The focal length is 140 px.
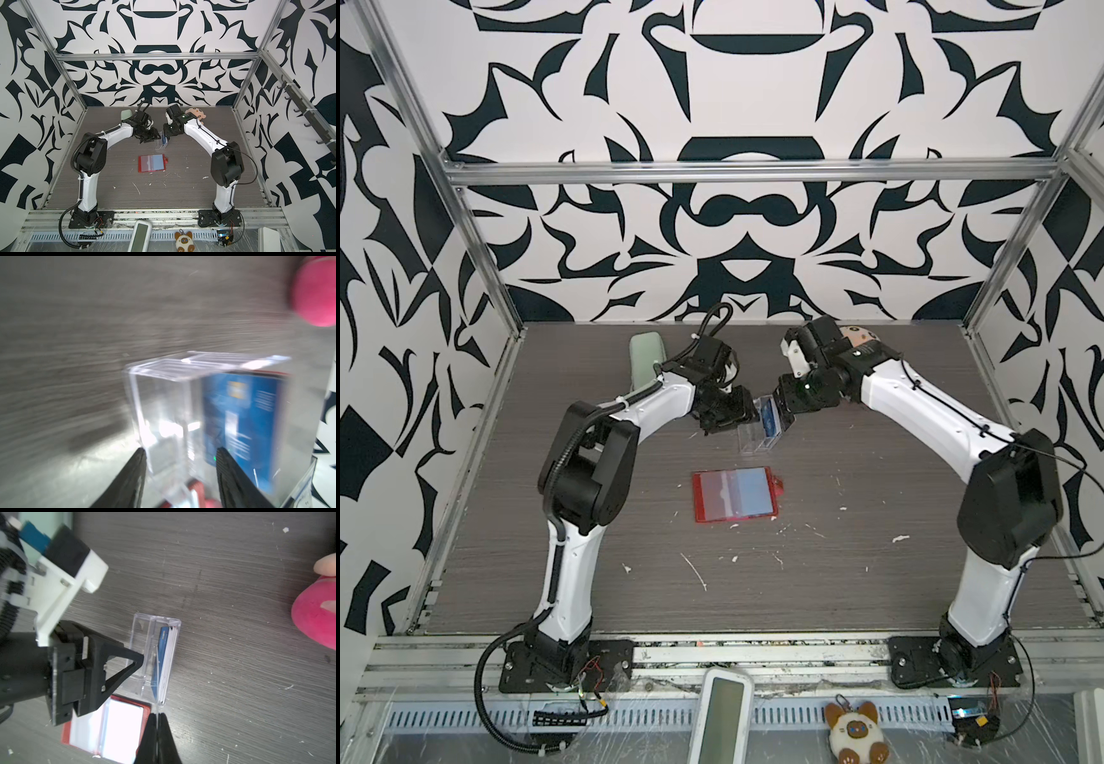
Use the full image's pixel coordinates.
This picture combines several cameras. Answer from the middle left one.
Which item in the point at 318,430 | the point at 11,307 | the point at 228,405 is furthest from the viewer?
the point at 318,430

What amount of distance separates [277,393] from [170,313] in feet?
0.287

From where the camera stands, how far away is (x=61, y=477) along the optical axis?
0.320 ft

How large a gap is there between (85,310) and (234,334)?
13.4 cm

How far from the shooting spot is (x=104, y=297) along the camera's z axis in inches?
3.36

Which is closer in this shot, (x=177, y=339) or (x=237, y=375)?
(x=237, y=375)

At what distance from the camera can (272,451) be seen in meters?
0.092

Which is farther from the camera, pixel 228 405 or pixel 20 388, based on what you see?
pixel 228 405

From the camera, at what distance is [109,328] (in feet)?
0.295

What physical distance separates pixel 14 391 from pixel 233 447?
14.0cm

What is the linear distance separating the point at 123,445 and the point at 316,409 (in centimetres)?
56.2

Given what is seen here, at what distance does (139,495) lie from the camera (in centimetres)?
8.6

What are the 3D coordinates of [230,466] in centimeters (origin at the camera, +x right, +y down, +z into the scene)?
(3.3, 4.2, 7.4)

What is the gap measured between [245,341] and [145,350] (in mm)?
122

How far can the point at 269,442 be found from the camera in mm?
91

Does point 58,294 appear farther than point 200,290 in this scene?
No

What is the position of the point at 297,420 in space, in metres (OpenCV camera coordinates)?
(0.313, 0.088, 0.317)

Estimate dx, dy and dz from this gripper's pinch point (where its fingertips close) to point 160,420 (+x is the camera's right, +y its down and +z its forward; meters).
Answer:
(-0.013, -0.017, 0.027)

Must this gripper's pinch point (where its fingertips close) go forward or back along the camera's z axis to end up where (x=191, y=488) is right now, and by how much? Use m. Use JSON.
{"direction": "forward", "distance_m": 0.061}

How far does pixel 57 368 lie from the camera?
83 mm

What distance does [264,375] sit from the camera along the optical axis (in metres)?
0.079

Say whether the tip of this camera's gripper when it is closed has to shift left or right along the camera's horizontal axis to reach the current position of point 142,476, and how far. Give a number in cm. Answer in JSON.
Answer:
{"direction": "left", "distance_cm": 2.2}

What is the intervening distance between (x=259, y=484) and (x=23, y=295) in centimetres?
18.0

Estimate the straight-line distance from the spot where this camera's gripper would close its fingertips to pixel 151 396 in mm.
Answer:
46

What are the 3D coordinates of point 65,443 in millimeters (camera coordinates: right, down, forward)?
(-63, 36, 94)

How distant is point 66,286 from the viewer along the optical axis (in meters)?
0.077

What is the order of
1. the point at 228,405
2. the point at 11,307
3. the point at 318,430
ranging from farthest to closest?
the point at 318,430 → the point at 228,405 → the point at 11,307
